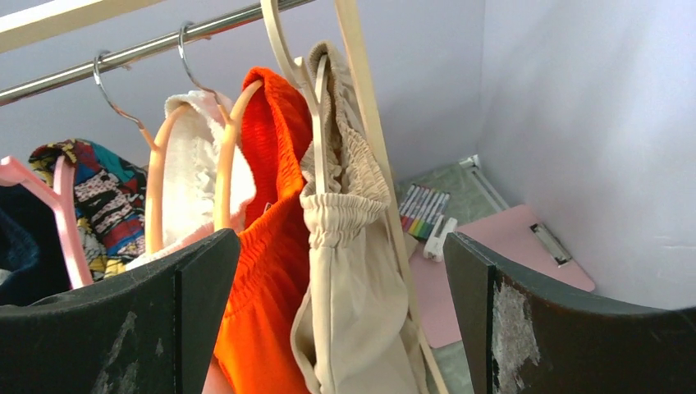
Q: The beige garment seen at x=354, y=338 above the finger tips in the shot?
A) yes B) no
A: B)
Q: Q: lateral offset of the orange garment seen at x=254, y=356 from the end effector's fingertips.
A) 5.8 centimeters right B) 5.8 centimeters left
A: B)
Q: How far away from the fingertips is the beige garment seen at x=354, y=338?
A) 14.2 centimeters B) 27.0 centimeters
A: A)
